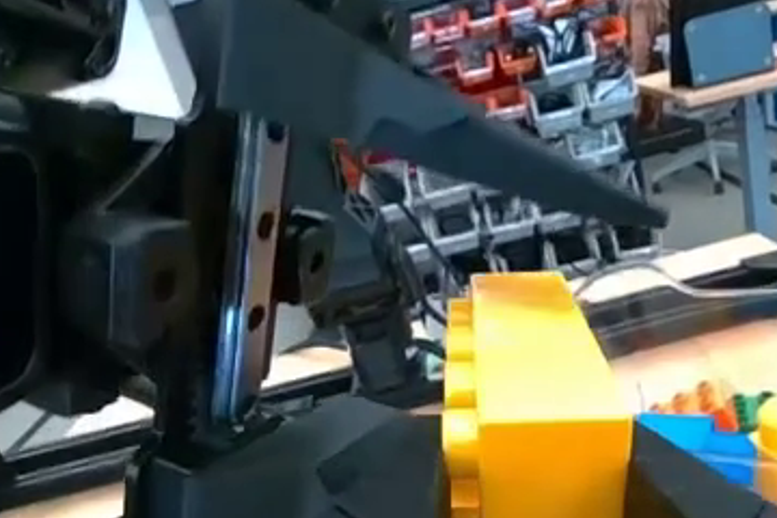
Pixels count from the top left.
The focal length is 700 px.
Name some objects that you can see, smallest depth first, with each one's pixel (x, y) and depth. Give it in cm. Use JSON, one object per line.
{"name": "clear plastic bin", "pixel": [575, 72], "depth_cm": 198.2}
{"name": "clear plastic bin", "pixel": [607, 100], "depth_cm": 200.3}
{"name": "clear plastic bin", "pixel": [555, 124], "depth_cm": 204.3}
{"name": "clear plastic bin", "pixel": [592, 147], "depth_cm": 205.6}

